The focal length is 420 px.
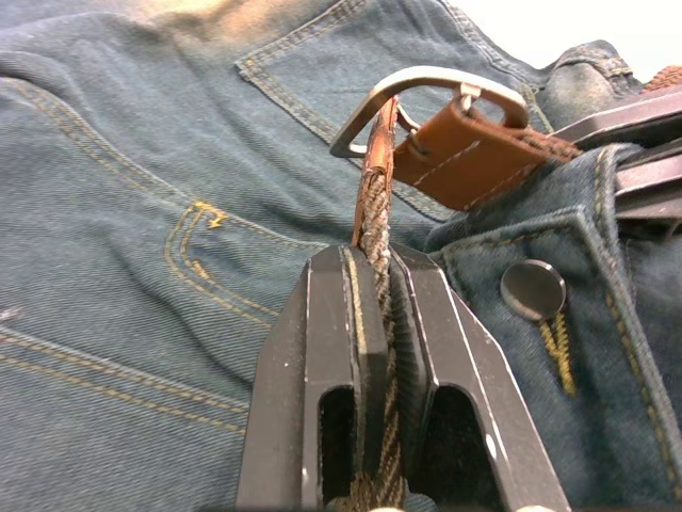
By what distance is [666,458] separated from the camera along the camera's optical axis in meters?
0.084

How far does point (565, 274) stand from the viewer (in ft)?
0.333

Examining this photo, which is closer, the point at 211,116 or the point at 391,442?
the point at 391,442

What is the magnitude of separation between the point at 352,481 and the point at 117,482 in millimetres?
92

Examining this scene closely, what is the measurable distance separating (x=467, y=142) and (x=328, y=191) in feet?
0.323

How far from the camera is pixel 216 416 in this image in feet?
0.436

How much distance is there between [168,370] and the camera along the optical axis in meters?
0.140

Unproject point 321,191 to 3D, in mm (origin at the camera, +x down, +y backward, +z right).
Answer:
(-29, -195, -8)

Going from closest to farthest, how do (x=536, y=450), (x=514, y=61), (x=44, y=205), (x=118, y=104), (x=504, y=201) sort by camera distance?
(x=536, y=450) → (x=504, y=201) → (x=44, y=205) → (x=118, y=104) → (x=514, y=61)

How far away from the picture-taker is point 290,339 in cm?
6.4

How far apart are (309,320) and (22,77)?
239 millimetres

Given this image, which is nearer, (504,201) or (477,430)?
(477,430)

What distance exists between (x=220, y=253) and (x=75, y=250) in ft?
0.187

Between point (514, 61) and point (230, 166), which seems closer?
point (230, 166)

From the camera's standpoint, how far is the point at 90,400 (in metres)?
0.132

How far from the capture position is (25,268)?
0.517ft

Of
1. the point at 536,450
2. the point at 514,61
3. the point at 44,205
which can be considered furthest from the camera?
the point at 514,61

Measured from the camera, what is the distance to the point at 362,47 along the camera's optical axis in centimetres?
27.8

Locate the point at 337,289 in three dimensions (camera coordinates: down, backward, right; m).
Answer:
(0.006, -0.070, 0.000)

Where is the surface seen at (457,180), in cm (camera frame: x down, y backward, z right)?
(-2.1, -12.1, 3.4)

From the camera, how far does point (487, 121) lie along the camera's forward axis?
0.099 meters

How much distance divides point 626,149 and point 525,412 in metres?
0.085

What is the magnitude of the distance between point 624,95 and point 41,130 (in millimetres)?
304
